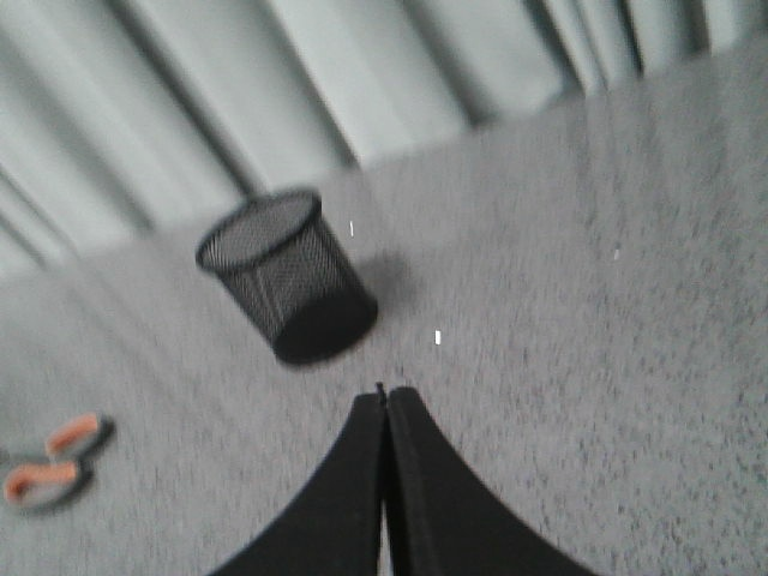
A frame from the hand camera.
1. To put the bucket at [286, 292] at the scissors, which way in the frame must it move? Select up or down.
A. down B. up
A
2. quick one: does the bucket at [286, 292] move right or left to get to the scissors?
A. right B. left
B
3. Is the bucket at [286, 292] narrow enough for gripper fingers that max out at 20 cm?
A. Yes B. No
A
